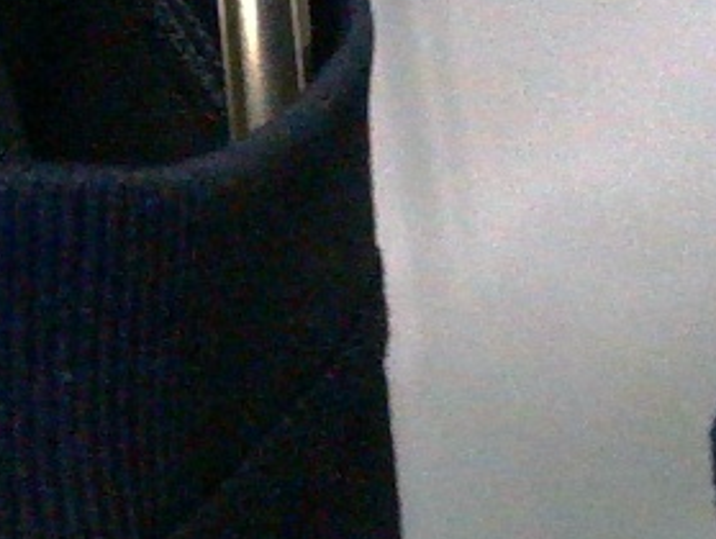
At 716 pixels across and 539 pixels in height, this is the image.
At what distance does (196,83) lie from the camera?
0.099 m

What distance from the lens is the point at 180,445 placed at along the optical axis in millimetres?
67

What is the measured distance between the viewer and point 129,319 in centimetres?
6.3

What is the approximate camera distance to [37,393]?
0.203ft

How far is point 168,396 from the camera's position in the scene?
0.215ft

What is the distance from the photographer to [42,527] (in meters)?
0.062

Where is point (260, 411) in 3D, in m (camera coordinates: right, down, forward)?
(-0.007, 0.010, 0.074)

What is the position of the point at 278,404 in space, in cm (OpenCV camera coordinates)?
(-0.6, 1.0, 7.7)

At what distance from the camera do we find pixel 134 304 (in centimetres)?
6.3

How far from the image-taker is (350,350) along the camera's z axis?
8.6 cm

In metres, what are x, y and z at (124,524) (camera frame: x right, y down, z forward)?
(-0.015, 0.016, 0.064)

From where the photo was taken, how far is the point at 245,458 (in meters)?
0.073
